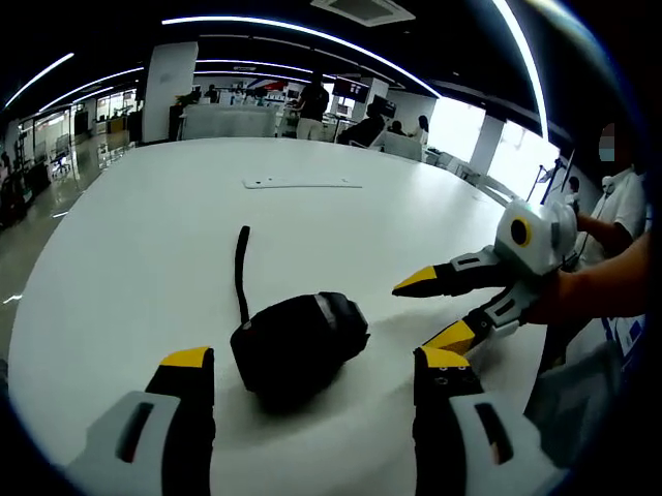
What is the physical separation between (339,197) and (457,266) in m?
0.320

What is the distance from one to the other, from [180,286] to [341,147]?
1.061 m

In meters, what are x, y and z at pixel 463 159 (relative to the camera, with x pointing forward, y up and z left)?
(4.628, 2.514, -3.779)

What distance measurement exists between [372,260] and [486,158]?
6.003 m

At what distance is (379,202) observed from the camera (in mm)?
501

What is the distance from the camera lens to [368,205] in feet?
1.538

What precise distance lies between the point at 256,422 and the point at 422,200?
67.7 cm

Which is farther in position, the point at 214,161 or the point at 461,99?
the point at 461,99

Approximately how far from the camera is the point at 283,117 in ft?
9.499

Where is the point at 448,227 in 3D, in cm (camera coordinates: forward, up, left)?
(49.6, 6.4, -32.1)

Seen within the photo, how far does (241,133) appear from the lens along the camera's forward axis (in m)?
0.858

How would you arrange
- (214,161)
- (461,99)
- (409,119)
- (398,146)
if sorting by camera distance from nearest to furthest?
(214,161)
(398,146)
(461,99)
(409,119)

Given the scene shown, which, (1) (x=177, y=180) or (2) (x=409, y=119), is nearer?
(1) (x=177, y=180)

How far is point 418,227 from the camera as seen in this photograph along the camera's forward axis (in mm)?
439

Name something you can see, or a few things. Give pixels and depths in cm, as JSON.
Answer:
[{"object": "tape measure", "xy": [301, 342], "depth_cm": 10.5}]

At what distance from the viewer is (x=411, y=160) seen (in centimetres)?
138.9

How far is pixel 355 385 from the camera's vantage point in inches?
6.29

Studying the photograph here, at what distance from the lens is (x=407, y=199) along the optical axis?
0.573 meters
